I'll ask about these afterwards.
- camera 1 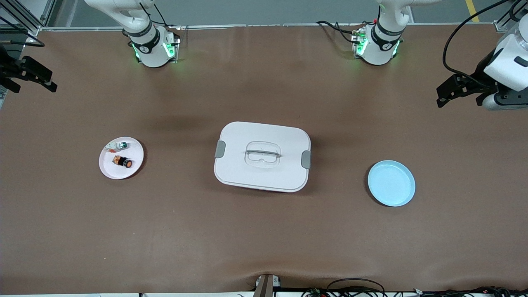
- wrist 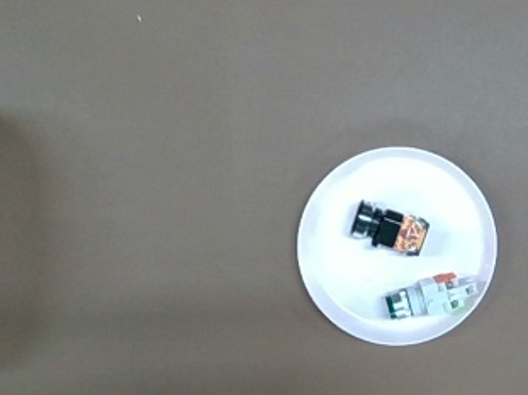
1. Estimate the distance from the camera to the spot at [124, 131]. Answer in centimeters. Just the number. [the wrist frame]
65
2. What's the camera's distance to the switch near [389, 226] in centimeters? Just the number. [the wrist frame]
59
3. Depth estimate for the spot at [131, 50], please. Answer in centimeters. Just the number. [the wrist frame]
65
